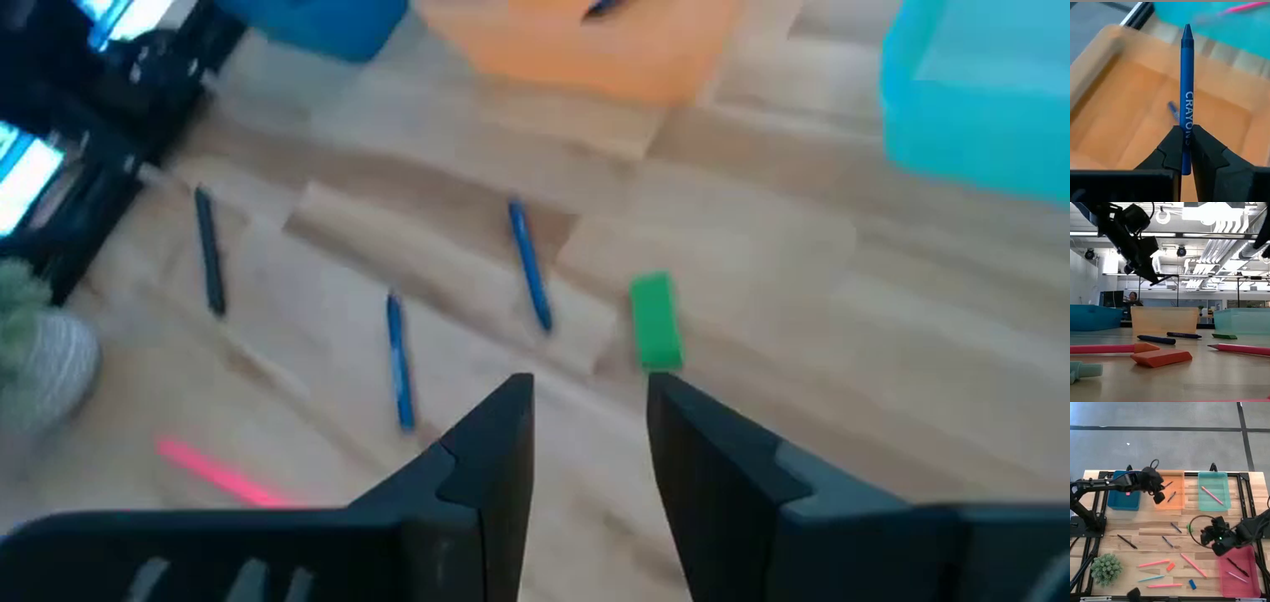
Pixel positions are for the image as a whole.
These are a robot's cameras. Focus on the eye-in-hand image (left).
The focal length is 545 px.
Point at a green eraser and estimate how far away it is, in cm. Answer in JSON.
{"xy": [655, 321], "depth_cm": 26.8}
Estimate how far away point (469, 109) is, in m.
0.380
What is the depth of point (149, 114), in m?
0.501
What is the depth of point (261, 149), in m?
0.463
